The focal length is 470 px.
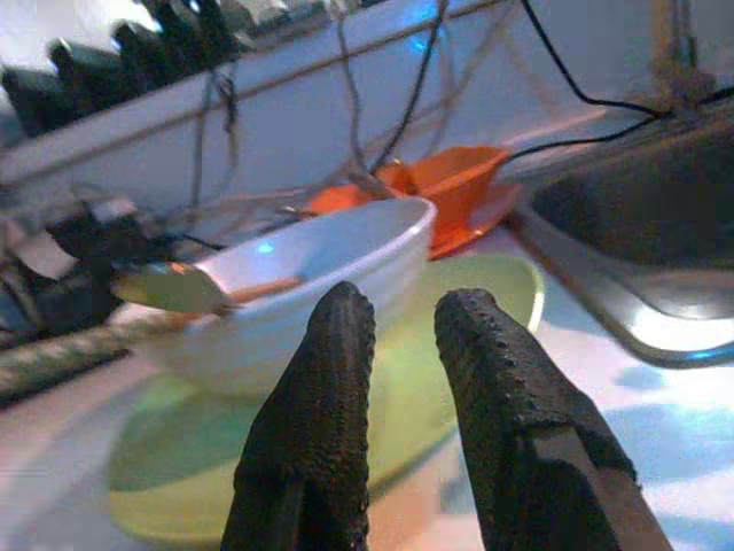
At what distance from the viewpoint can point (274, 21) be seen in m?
0.507

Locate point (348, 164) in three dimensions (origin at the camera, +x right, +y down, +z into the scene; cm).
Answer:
(-2.7, -14.6, 59.0)

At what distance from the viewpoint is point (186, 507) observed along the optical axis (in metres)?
0.168

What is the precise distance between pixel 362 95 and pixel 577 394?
21.69 inches

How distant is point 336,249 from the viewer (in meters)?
0.275

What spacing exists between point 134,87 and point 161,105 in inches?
4.12

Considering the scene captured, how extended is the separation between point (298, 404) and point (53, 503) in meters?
0.223

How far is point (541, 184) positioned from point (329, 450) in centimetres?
47.6

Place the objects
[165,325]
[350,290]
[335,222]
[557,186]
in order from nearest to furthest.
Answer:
[350,290] < [165,325] < [335,222] < [557,186]

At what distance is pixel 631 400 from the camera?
0.518 feet

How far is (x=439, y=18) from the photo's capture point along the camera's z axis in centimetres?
48.1

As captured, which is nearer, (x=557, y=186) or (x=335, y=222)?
(x=335, y=222)

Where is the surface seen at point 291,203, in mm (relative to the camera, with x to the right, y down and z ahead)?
(-101, -98, 604)

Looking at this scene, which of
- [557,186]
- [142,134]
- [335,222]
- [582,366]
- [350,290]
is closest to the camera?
[350,290]

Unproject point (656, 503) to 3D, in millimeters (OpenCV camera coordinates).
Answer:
(77, 60, 123)

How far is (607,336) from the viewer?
0.194 m

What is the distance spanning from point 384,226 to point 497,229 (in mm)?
165

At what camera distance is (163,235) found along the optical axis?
61.7cm

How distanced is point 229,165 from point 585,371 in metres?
0.539

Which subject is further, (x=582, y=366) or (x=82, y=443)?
(x=82, y=443)

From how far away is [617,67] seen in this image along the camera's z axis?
0.543 m

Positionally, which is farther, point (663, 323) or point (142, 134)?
point (142, 134)

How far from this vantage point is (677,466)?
0.426 feet
